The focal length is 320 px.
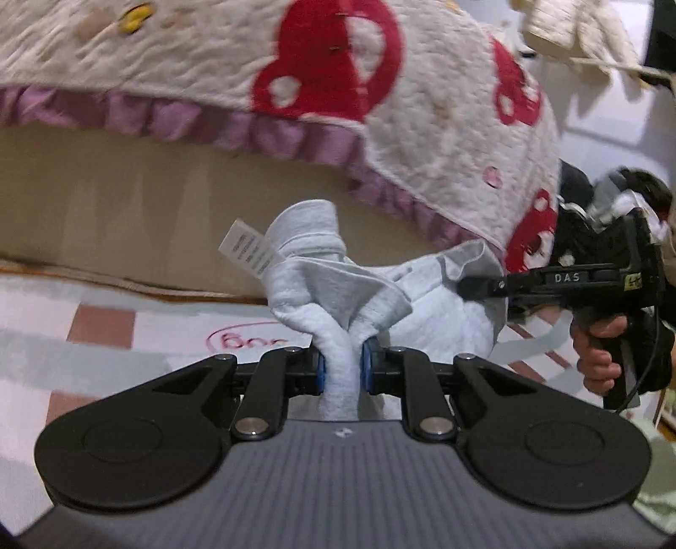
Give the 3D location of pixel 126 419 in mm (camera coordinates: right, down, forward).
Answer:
(-49, 36, 53)

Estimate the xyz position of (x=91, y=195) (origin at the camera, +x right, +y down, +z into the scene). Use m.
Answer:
(-0.303, -0.080, 0.287)

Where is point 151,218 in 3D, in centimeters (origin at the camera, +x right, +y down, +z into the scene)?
(-23.3, -5.4, 33.4)

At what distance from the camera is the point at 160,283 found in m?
0.361

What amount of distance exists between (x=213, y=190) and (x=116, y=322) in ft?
0.644

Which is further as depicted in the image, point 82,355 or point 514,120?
point 514,120

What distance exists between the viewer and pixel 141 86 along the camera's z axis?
0.259 metres

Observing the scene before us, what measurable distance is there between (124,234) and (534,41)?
50.71 inches

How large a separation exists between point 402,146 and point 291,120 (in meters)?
0.178

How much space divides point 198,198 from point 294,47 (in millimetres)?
222

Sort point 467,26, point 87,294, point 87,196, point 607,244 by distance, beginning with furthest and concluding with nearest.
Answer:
point 607,244, point 467,26, point 87,196, point 87,294

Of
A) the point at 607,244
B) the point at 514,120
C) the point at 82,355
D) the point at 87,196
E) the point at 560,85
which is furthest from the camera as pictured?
the point at 560,85

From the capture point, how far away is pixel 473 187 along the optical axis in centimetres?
51.0

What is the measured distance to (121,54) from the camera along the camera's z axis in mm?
229

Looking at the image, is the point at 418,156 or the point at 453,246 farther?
the point at 453,246

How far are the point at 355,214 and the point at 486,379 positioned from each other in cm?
39.1

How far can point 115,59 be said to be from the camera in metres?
0.227

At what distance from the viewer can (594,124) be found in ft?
2.768

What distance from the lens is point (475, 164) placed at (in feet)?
1.646

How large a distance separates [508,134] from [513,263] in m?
0.294

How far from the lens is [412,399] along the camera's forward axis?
7.0 cm

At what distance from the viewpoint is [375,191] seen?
0.435 metres
